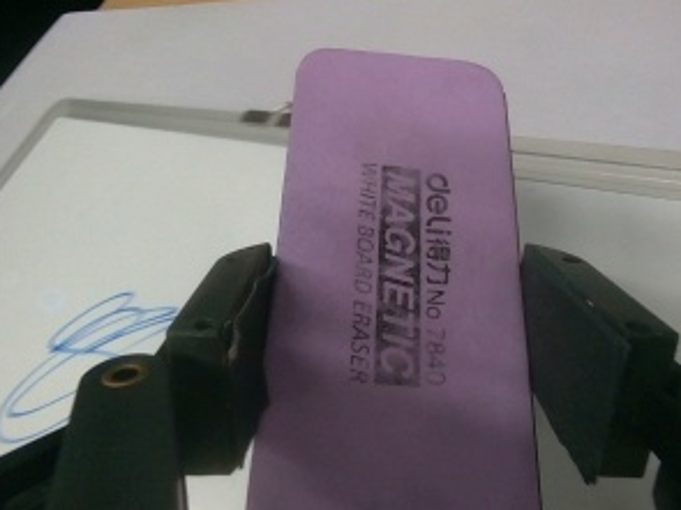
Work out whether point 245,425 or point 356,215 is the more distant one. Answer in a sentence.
I think point 356,215.
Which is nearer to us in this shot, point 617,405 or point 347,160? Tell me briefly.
Should be point 617,405.
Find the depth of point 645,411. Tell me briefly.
Somewhere near 68 millimeters.
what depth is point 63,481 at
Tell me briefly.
Close to 49 millimeters.
